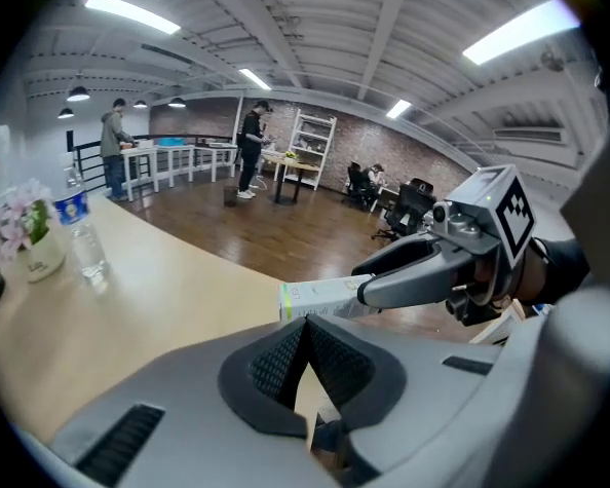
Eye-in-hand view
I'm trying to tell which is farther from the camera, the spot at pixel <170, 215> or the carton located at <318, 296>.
the spot at pixel <170, 215>
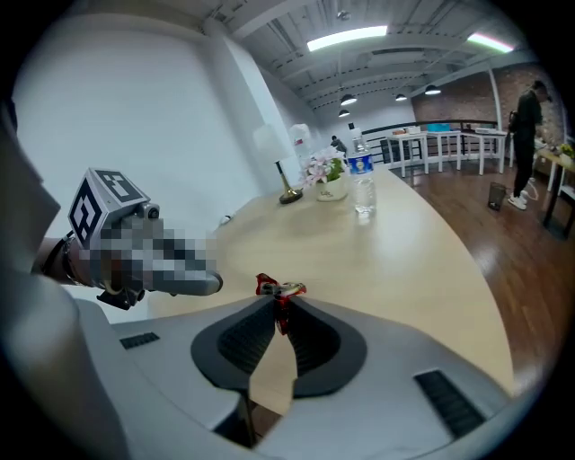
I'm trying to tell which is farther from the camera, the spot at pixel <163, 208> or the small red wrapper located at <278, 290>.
the spot at pixel <163, 208>
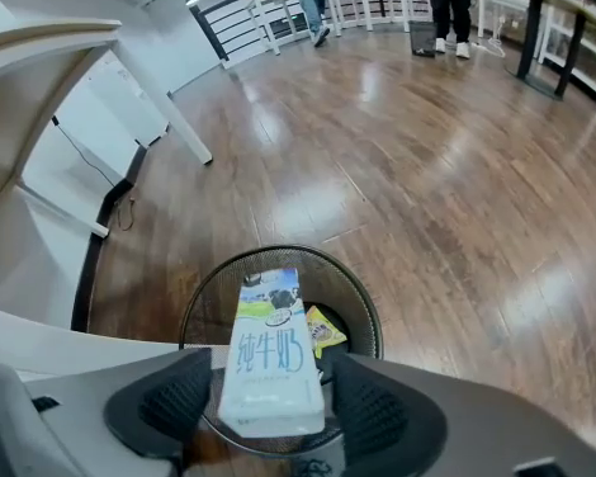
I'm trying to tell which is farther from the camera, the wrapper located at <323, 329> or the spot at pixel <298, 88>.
the spot at pixel <298, 88>
